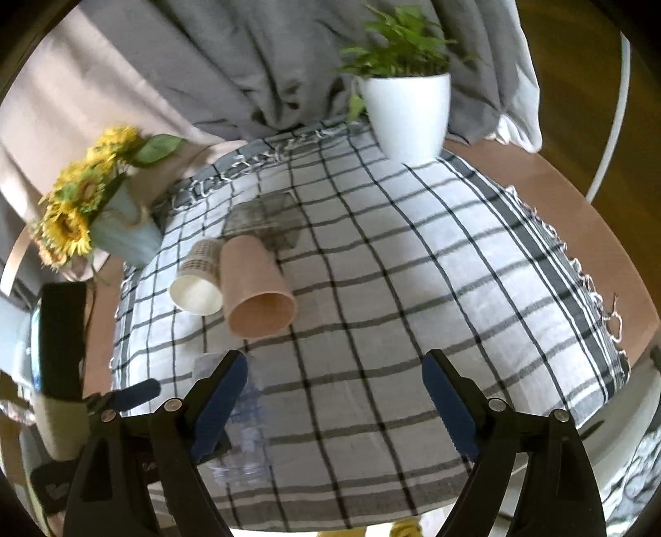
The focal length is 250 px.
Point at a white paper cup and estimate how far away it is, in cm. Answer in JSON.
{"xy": [196, 293], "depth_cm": 27.9}
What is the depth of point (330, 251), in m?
0.31
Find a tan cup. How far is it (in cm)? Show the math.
Pixel: (260, 305)
Opposite edges: (223, 298), (281, 275)
Size in the image = sqrt((281 - 223)**2 + (298 - 275)**2) = 62 px
Physical size ~ 6.2 cm
Distance from the camera = focal length * physical size / size in the image = 250 * 6.2 / 62 = 25.0 cm
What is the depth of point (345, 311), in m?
0.27
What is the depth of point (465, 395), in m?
0.07
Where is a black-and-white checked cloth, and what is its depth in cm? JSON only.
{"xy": [405, 262], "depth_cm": 27.9}
